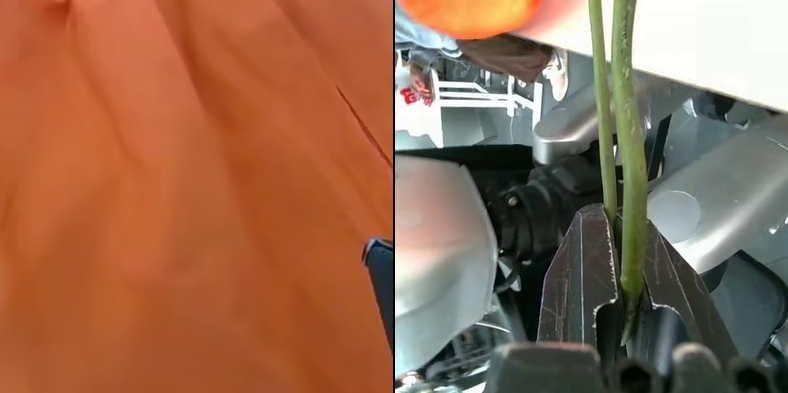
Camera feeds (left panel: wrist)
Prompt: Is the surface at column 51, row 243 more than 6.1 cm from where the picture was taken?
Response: yes

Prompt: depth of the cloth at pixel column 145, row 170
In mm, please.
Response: Roughly 161 mm from the viewpoint.

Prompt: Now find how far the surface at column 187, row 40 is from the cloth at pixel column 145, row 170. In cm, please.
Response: Around 4.5 cm, point to point.

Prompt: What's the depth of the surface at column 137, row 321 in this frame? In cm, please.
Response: About 14.1 cm from the camera.

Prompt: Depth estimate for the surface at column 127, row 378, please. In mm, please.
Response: Close to 136 mm.

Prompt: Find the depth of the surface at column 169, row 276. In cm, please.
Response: Maybe 14.5 cm.

